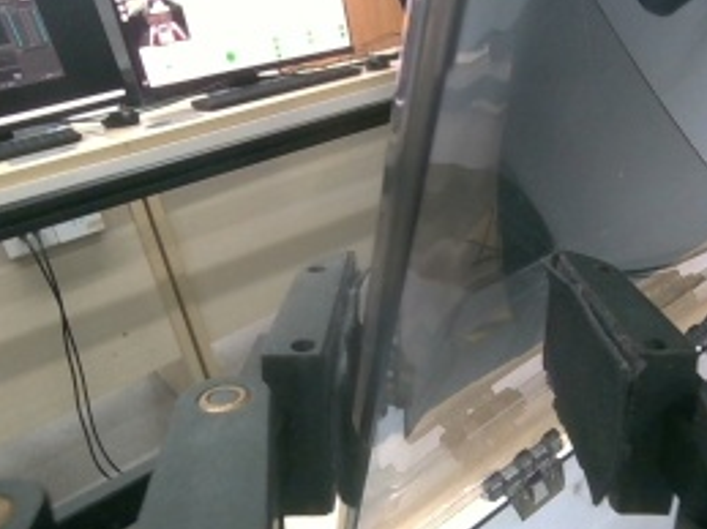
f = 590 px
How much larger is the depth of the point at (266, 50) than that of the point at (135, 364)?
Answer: 0.3 meters.
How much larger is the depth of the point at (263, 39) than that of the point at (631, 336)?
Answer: 1.5 meters.
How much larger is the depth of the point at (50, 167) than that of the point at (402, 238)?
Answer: 1.0 meters.
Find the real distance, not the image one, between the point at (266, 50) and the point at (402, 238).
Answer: 1.6 meters.
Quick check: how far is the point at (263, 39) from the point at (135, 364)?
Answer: 0.9 meters.
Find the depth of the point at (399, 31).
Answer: 1.8 meters.
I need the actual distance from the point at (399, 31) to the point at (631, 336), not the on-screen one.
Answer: 1.9 meters.
